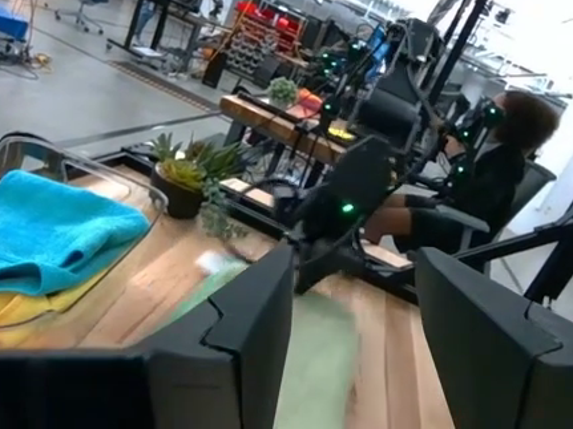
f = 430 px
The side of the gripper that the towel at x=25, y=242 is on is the left.
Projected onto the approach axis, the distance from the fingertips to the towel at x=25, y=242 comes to 22 centimeters.
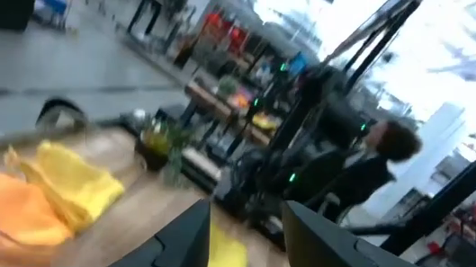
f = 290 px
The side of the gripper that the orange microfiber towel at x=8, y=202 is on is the left.
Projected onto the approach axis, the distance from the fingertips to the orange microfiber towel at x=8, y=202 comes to 20 centimeters.
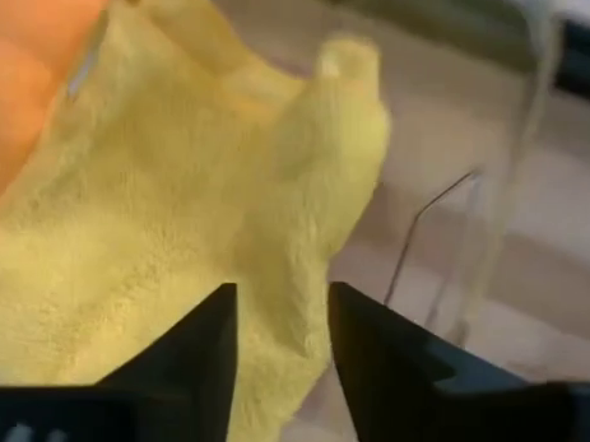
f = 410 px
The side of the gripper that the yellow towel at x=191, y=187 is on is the left.
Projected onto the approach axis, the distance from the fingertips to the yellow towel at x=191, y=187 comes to 8 centimeters.
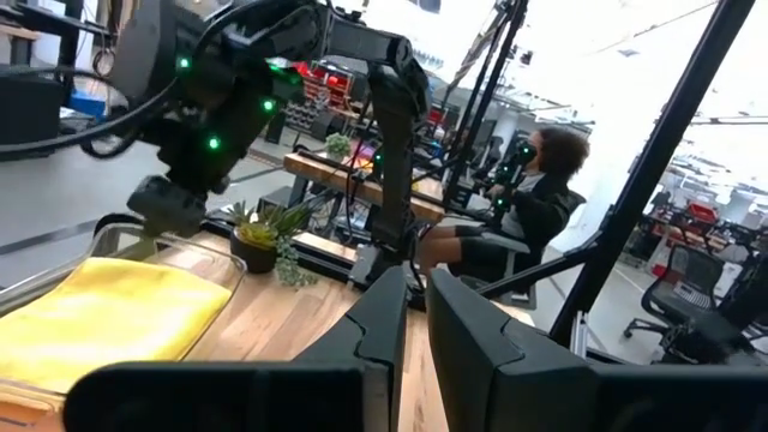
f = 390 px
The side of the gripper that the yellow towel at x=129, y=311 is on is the left.
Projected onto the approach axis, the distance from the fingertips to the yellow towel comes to 25 centimeters.
